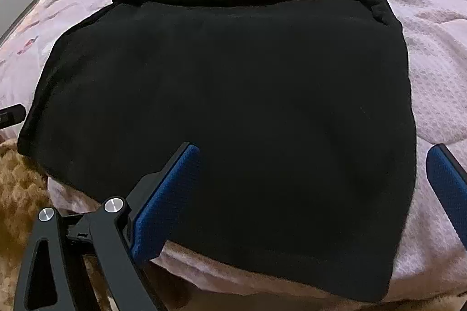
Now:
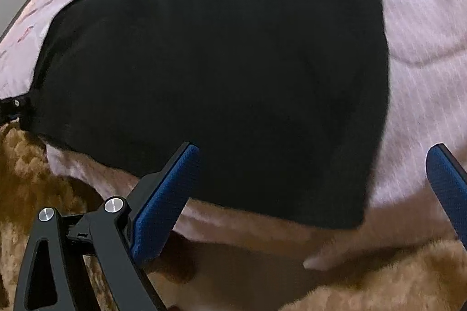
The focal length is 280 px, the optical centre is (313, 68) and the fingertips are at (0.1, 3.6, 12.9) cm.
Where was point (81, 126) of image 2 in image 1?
[86, 167]
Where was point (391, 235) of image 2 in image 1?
[403, 294]
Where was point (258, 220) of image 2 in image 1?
[277, 281]
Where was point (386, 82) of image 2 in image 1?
[413, 166]
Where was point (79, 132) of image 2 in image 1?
[84, 172]
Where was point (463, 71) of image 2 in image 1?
out of view
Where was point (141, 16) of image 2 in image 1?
[152, 56]
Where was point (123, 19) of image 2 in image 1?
[132, 59]
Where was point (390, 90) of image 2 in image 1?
[415, 171]
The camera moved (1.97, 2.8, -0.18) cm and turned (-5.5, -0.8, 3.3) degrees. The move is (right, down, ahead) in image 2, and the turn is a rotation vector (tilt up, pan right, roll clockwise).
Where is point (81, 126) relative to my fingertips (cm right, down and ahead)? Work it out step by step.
In image 1: (86, 167)
Lens distortion: too large to triangulate
Depth: about 16.7 cm
Right of the camera: about -19.1 cm
Down from the camera: about 4.7 cm
Offset = (right, down, depth) - fingertips = (-19.1, 4.7, 16.7) - (0.1, 3.6, 12.9) = (-19.2, 1.1, 3.8) cm
Between the fingers? no
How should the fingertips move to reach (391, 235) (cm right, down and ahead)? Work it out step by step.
In image 1: (403, 294)
Lens distortion: too large to triangulate
Depth: about 13.5 cm
Right of the camera: about 4.5 cm
Down from the camera: about 9.6 cm
Offset = (right, down, depth) - fingertips = (4.5, 9.6, 13.5) - (0.1, 3.6, 12.9) = (4.4, 6.0, 0.6) cm
Between the fingers? no
